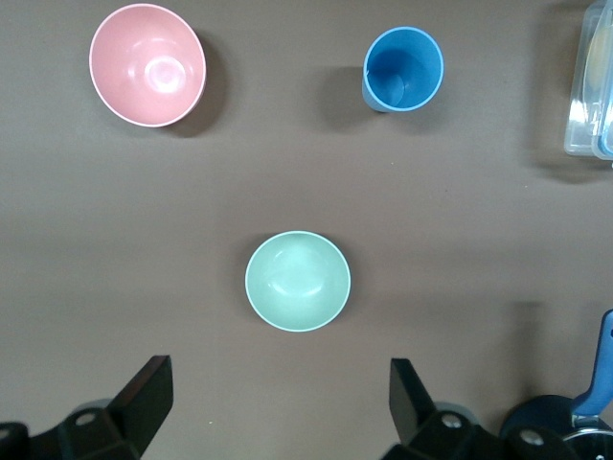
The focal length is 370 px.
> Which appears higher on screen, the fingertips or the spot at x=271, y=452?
The fingertips.
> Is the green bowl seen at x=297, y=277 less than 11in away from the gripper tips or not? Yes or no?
No.
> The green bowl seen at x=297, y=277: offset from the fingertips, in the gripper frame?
Left 0.1in, down 1.9in, forward 14.2in.
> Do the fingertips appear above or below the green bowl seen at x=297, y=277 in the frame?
Below.
